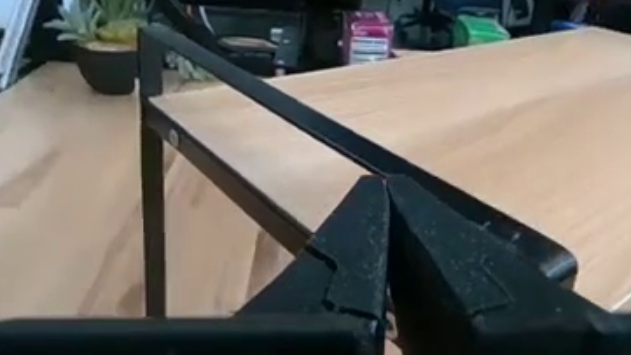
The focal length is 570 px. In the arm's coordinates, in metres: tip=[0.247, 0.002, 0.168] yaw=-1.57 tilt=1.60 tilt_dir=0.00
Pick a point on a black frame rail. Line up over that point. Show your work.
Black frame rail: at (277, 100)
Spot straight below the gripper: below the picture
Gap right in the picture ≈ -0.028 m
Gap up in the picture ≈ 0.065 m
Picture right, in the arm's axes = (cos(yaw), sin(yaw)) = (cos(-1.57), sin(-1.57)) = (0.001, -1.000)
Picture up, in the arm's axes = (-sin(yaw), cos(yaw)) = (1.000, 0.001)
Move = gap right * picture right + gap up * picture up = -0.028 * (0.001, -1.000) + 0.065 * (1.000, 0.001) = (0.065, 0.028) m
Target = tip + move = (0.247, 0.002) + (0.065, 0.028) = (0.312, 0.030) m
Length of the move = sqrt(0.065^2 + 0.028^2) = 0.071 m
Lined up to begin with (within 0.02 m)? 0.071 >= 0.02, so no
